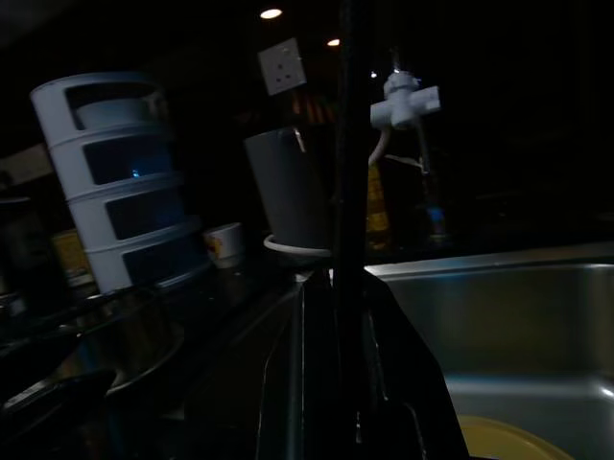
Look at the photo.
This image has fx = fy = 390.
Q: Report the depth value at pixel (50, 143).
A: It's roughly 66.5 cm from the lens.
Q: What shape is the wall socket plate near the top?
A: It is roughly square.
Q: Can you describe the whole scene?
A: This is a dimly lit kitchen counter, tilted in view, with a stacked white container, a cup and a shiny metal pot on the left. A metal sink with something yellow in it is on the right, and dark gripper parts reach in from the bottom center.
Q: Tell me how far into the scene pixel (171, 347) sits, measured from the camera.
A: 42.5 cm from the camera.
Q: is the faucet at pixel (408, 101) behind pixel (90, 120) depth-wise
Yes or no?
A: No
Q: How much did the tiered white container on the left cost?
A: The photo doesn't show what it cost, so I can't tell.
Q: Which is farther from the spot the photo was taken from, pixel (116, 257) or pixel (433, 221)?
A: I'd go with pixel (116, 257).
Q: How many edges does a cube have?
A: Twelve edges.
